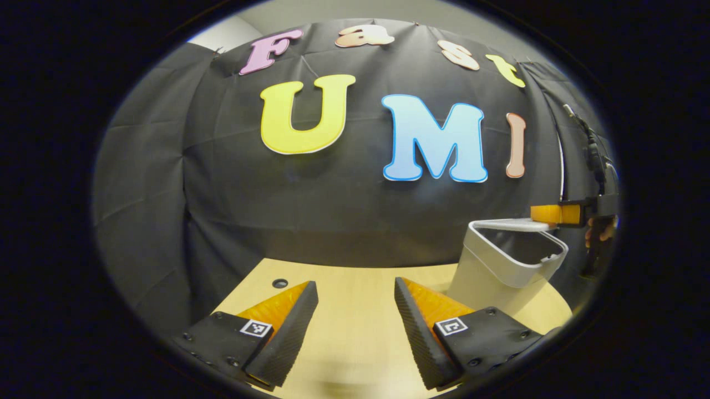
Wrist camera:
From pixel 362,71, how far is the pale wooden table at pixel 355,332? No need to be exact.
approx. 90 centimeters
How far is pixel 290,210 located from pixel 314,118? No need to be exact.
approx. 36 centimeters
So how far away from us is pixel 239,119 in this picture? No need to be exact.
approx. 50 centimeters
Does the pale wooden table at pixel 355,332 lie farther from the camera than pixel 335,195? Return a boolean.
false
Quick one: depth of pixel 290,210? No need to be exact.
approx. 59 centimeters
From the camera, how far is pixel 274,289? No need to be exact.
approx. 50 centimeters
Distance of pixel 239,119 relative to pixel 274,289? No need to be exact.
approx. 72 centimeters
What is the direct line distance between pixel 335,195 and pixel 310,284? No need to be exact.
approx. 45 centimeters
